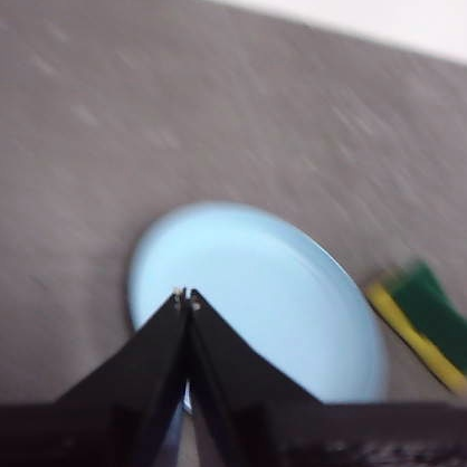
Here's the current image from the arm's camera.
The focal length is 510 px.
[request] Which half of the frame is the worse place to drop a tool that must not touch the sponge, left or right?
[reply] Right
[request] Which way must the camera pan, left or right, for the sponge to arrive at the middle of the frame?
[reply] Right
